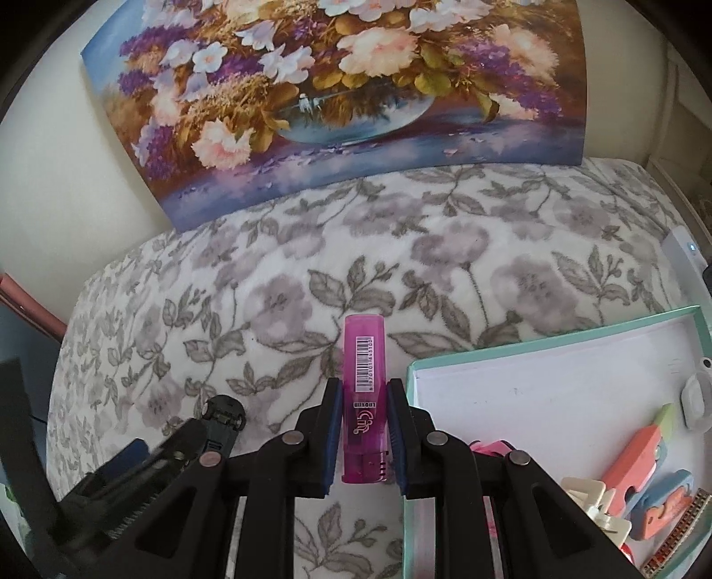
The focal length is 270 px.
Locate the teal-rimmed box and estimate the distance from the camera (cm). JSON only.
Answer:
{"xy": [556, 338], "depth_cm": 13.5}

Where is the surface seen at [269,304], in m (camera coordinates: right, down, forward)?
(-0.082, -0.008, 0.235)

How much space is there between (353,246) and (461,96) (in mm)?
200

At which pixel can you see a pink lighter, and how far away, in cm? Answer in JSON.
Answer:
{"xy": [362, 391], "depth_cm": 11.9}

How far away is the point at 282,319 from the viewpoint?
0.224 m

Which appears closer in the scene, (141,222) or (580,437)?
(580,437)

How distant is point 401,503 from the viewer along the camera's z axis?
140 mm

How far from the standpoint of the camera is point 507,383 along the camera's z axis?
0.156 metres

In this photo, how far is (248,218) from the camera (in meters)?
0.310

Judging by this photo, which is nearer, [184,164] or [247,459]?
[247,459]

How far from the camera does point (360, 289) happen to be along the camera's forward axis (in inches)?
8.59

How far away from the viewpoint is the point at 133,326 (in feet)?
0.944

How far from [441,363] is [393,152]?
9.26 inches

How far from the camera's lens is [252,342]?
8.69 inches

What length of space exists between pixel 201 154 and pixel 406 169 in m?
0.254

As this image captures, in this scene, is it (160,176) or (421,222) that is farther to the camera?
(160,176)

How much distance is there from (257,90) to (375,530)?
397 mm

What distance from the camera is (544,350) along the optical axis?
146mm

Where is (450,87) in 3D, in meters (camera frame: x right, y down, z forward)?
(0.090, -0.229, 0.194)

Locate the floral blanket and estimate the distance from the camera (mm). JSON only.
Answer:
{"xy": [445, 249], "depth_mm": 217}
